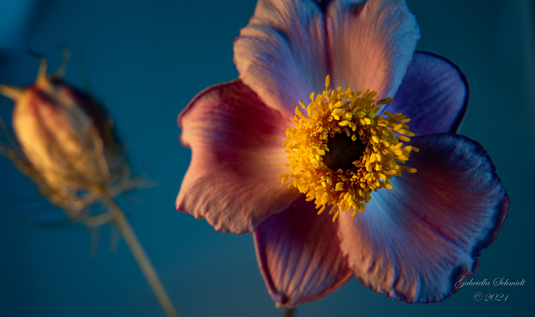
- Measure the width of the yellow stamen cluster at pixel x=354, y=127 from the image.
A. 0.023 m
B. 0.011 m
- A
- What's the overall length of the flower petal at pixel x=428, y=222?
A. 0.003 m
B. 0.015 m
C. 0.031 m
D. 0.007 m
- C
- So how far away from us is the yellow stamen cluster at pixel x=354, y=127 in this picture?
A. 0.065 m
B. 0.009 m
C. 0.034 m
D. 0.018 m
- A
- I'm wondering how far the flower center disc at pixel x=342, y=152 is from the flower petal at pixel x=428, y=222.
- 0.020 m
- Depth estimate for the flower petal at pixel x=428, y=222, please.
A. 0.145 m
B. 0.034 m
C. 0.070 m
- C
